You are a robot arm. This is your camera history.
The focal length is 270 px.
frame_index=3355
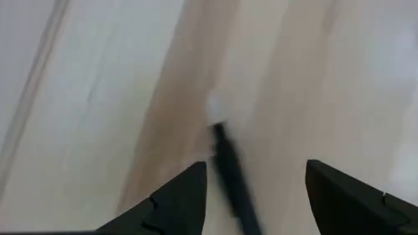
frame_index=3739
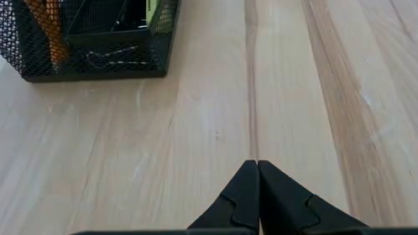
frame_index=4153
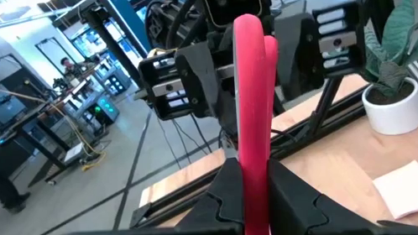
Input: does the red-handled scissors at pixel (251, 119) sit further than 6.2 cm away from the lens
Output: Yes
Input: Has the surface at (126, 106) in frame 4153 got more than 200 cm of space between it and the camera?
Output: Yes
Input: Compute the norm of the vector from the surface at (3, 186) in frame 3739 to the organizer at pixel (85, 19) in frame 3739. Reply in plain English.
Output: roughly 11.2 cm
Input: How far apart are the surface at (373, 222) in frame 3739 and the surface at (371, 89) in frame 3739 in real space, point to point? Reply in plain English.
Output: approx 8.4 cm
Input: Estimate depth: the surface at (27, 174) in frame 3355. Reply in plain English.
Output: I'd say 10.9 cm.
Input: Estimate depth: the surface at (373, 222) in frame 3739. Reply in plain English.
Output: Estimated at 12.1 cm.
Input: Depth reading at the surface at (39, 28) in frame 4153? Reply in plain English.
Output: About 468.3 cm from the camera.
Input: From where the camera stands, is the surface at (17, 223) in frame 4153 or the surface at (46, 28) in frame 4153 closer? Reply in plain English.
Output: Going with the surface at (17, 223) in frame 4153.
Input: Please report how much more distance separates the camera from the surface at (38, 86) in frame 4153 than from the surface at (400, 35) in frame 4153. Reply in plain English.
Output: Roughly 415.8 cm.
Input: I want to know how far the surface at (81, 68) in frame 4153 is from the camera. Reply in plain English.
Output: I'd say 487.4 cm.
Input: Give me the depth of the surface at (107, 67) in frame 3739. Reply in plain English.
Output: Depth: 18.8 cm.
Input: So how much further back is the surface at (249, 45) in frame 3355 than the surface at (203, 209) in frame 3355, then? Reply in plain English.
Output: By about 2.9 cm.
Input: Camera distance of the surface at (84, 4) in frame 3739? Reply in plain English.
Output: About 18.6 cm.
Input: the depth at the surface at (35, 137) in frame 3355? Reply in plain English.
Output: 10.9 cm or so.
